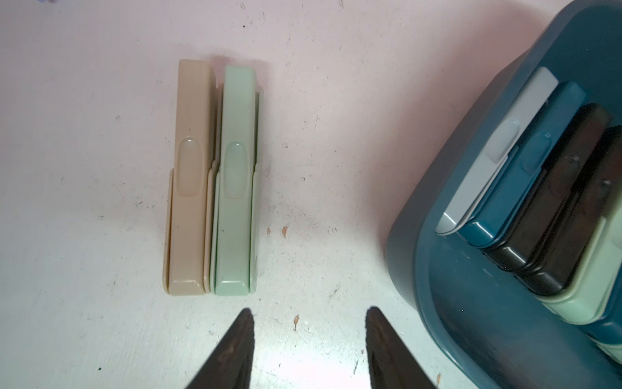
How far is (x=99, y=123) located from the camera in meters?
0.170

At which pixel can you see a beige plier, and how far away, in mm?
[189, 178], 146 mm

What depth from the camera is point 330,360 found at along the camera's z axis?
0.182 meters

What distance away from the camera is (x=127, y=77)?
0.176m

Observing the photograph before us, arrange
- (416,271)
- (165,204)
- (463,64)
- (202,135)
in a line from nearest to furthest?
(416,271) → (202,135) → (165,204) → (463,64)

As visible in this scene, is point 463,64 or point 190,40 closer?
point 190,40

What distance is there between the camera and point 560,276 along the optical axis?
0.574 ft

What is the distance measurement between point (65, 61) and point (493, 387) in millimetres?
332

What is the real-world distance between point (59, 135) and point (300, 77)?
183 mm

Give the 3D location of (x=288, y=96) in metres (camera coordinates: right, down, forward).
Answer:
(-0.019, -0.075, 0.194)

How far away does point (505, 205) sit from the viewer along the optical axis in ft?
0.581

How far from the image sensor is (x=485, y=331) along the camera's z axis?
201mm

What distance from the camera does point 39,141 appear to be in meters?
0.163

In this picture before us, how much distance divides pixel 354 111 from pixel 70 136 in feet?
0.707

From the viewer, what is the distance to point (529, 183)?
183 mm

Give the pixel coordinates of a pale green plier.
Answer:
(235, 178)

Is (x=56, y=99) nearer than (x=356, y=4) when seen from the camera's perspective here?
Yes

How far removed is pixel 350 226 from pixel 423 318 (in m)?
0.083

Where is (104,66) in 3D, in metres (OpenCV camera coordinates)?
(-0.157, -0.091, 0.174)
